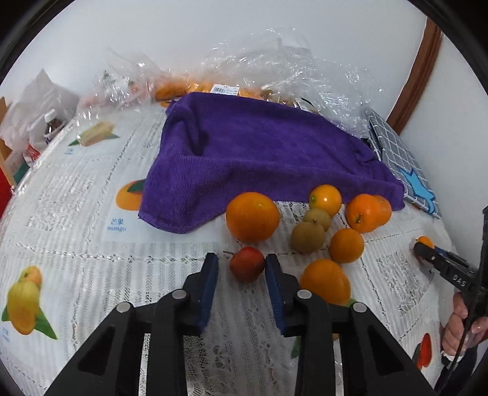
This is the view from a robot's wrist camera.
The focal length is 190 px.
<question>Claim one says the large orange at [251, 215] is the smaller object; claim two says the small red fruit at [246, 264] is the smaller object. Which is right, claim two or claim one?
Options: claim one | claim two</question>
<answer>claim two</answer>
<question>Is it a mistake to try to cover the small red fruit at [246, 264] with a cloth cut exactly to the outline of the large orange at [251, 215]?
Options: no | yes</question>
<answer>no</answer>
